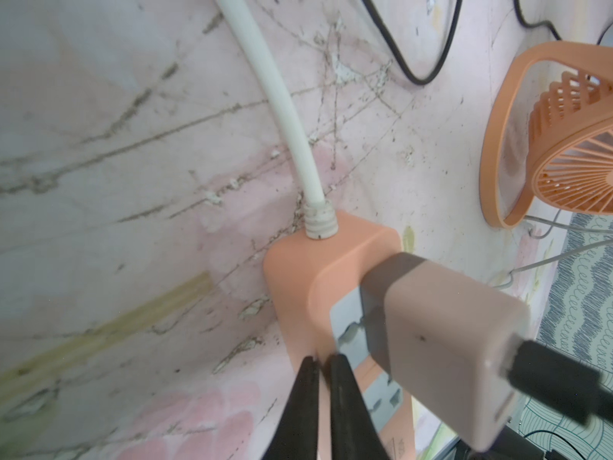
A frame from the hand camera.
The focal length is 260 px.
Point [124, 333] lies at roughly 8.4 centimetres from the camera.
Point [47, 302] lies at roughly 7.2 centimetres from the camera.
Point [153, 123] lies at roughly 7.6 centimetres from the camera.
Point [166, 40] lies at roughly 7.3 centimetres from the camera.
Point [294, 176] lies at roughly 10.5 centimetres from the camera.
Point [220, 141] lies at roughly 8.7 centimetres from the camera.
